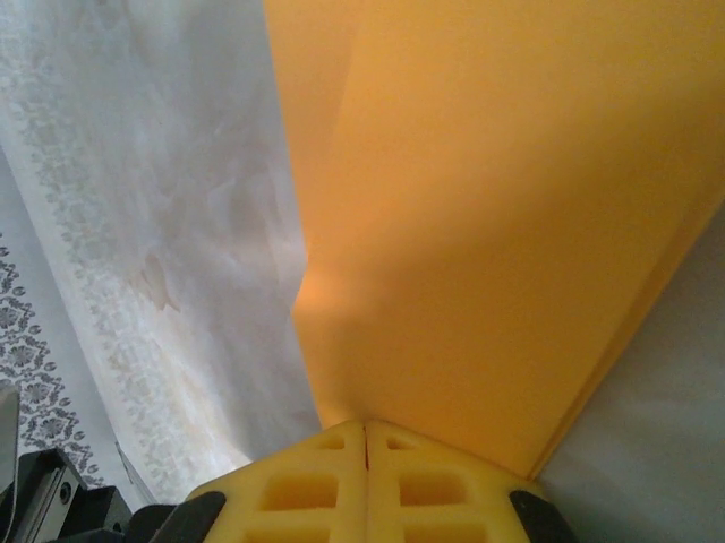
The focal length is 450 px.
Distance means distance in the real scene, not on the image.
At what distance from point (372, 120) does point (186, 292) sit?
12.5cm

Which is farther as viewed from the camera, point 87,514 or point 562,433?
point 87,514

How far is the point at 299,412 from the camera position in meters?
0.12

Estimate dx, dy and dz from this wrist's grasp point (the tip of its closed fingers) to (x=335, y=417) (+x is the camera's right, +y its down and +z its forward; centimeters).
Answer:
(-0.7, -0.3, 0.9)

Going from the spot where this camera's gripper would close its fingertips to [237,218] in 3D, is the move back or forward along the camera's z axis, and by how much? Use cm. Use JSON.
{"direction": "forward", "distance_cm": 2.2}

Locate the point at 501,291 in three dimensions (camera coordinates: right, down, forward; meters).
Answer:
(0.019, 0.002, 0.061)

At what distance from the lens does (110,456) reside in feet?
2.33

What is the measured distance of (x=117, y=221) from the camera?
219 millimetres

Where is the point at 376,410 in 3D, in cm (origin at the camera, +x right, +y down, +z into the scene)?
(0.3, 2.7, 9.0)

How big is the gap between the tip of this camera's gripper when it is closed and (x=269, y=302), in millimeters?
45

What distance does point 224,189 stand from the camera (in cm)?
11.5

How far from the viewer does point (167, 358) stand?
231mm

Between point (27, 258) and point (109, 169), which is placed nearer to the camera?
point (109, 169)

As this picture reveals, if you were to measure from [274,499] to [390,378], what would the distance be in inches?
1.13

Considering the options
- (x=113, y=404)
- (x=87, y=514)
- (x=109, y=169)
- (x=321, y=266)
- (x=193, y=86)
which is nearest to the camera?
(x=321, y=266)

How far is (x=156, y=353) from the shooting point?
24.8 centimetres

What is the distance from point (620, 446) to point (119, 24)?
16.5 centimetres

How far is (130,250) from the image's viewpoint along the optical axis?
21.6cm

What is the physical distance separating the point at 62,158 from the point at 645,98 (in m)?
0.32

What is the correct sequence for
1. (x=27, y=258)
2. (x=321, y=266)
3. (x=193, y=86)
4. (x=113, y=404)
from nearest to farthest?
(x=321, y=266)
(x=193, y=86)
(x=113, y=404)
(x=27, y=258)

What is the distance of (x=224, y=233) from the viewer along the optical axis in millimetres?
124

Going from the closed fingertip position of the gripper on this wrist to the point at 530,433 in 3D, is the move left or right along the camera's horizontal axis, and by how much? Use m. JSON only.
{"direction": "right", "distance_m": 0.024}

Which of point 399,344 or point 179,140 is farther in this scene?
point 179,140

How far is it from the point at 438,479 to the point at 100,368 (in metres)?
0.56

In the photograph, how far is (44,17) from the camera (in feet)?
0.65

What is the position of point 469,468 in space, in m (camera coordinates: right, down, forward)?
(0.017, 0.030, 0.070)

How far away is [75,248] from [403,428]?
1.199 ft
